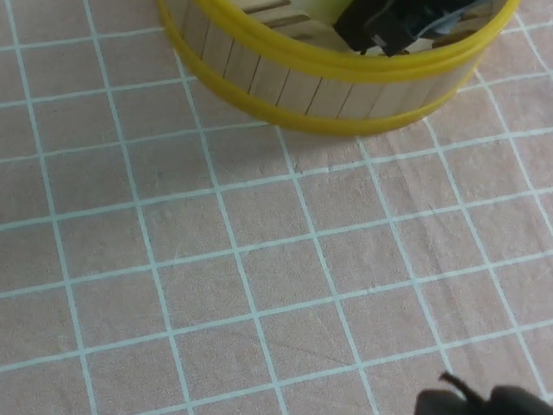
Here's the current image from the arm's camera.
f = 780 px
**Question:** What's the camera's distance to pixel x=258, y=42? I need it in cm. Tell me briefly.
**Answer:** From where the picture was taken, pixel x=258, y=42 is about 44.4 cm away.

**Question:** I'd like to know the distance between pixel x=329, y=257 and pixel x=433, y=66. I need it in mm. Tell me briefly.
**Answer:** A straight line from pixel x=329, y=257 to pixel x=433, y=66 would be 124 mm long.

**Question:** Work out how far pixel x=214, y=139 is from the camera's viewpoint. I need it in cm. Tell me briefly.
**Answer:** Pixel x=214, y=139 sits 48.3 cm from the camera.

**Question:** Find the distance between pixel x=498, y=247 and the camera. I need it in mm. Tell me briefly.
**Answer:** From where the picture was taken, pixel x=498, y=247 is about 498 mm away.

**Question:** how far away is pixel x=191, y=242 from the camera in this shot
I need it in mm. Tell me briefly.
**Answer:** From the lens, pixel x=191, y=242 is about 446 mm away.

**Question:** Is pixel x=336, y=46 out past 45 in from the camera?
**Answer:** no

